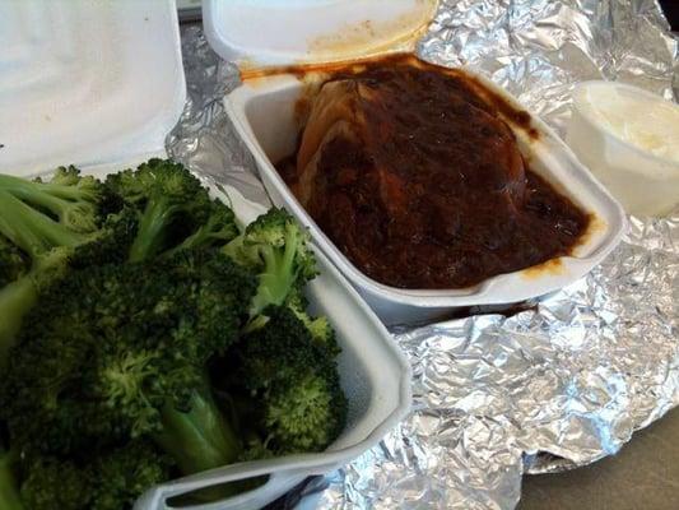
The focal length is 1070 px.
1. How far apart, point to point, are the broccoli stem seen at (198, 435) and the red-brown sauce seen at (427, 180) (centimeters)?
16.5
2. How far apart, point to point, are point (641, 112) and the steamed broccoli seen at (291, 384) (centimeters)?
28.2
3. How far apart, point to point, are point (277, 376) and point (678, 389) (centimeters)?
18.8
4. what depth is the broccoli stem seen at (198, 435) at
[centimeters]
30.5
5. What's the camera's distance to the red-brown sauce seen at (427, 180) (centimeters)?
42.7
